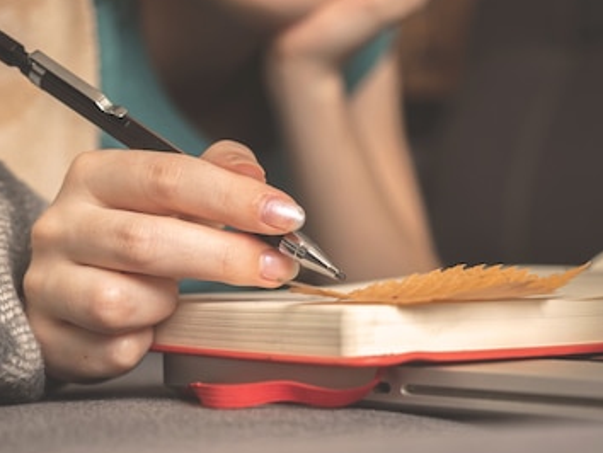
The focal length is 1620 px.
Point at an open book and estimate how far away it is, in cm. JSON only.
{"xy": [574, 309], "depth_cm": 53.6}
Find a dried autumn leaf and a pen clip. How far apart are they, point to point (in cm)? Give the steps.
Dried autumn leaf: at (452, 286), depth ≈ 52.1 cm
Pen clip: at (72, 80), depth ≈ 60.5 cm
Offset in the image plane ≈ 16.0 cm
Depth offset = 60.5 - 52.1 = 8.4 cm
Distance = √(offset in the image plane² + depth offset²) = √(16.0² + 8.4²) = 18.1 cm
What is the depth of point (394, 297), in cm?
51.8
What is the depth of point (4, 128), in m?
0.759
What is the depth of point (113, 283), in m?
0.563
